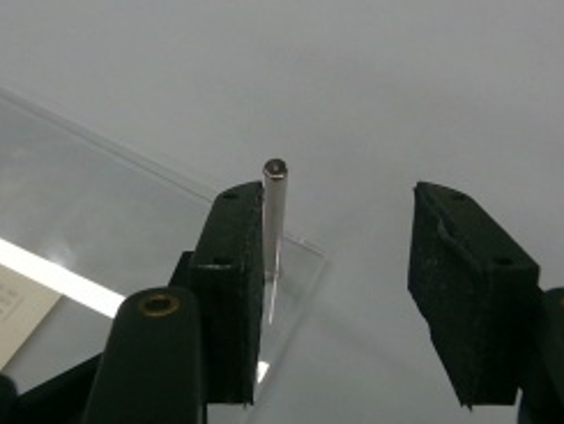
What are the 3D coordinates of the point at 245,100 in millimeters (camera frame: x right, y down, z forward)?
(-15, -47, 211)

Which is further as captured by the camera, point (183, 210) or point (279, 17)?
point (279, 17)

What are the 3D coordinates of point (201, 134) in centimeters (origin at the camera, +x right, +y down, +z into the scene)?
(-3.2, -3.1, 20.2)

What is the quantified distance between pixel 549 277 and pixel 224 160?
0.130m

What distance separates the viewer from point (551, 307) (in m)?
0.068

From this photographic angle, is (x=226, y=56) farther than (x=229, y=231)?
Yes

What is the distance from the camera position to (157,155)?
19.7 cm

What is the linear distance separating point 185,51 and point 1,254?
0.366ft

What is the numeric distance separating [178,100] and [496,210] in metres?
0.136

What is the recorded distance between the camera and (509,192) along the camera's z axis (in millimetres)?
197

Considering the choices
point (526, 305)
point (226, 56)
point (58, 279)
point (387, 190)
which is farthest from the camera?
point (226, 56)

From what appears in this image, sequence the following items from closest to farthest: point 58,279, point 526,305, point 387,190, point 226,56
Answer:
point 526,305
point 58,279
point 387,190
point 226,56

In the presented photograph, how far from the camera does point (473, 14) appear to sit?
0.242 meters

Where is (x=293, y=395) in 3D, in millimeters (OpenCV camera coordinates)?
(4, 57, 159)

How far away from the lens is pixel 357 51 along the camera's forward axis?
0.227 m

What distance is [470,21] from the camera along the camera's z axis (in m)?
0.240

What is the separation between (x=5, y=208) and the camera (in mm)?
183

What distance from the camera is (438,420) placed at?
0.158m

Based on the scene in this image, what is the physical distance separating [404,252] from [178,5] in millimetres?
155

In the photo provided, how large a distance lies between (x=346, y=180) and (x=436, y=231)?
0.353 feet

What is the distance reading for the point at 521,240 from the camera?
18.8 cm

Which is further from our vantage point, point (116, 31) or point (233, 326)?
point (116, 31)
